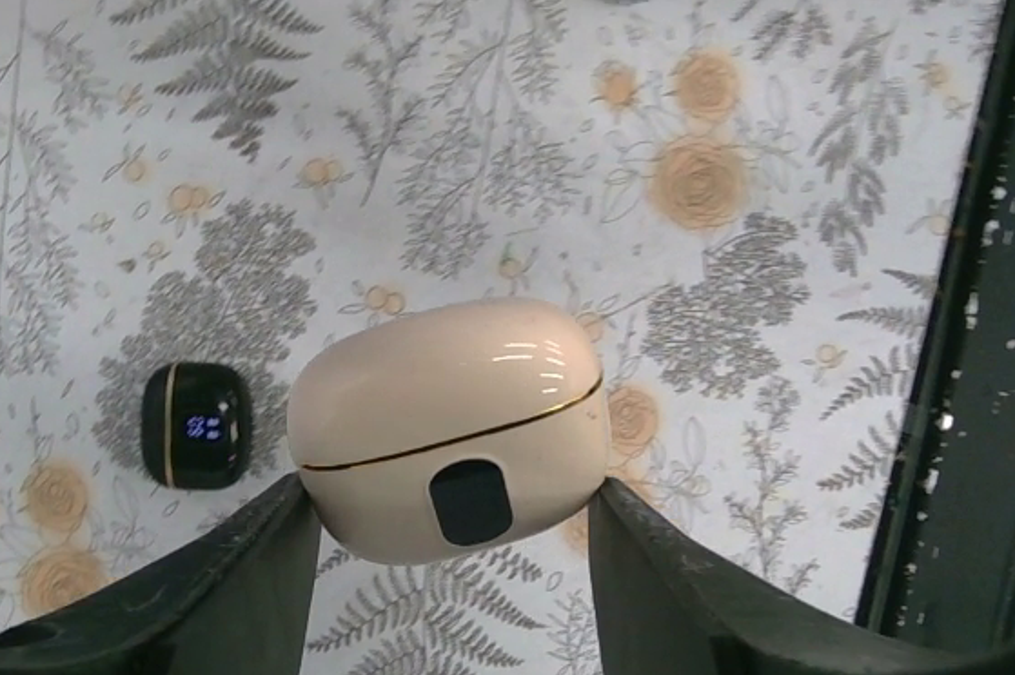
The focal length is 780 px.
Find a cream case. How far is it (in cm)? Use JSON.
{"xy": [445, 407], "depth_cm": 12.1}
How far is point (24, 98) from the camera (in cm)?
33.9
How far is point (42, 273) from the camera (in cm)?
33.9
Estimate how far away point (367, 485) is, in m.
0.125
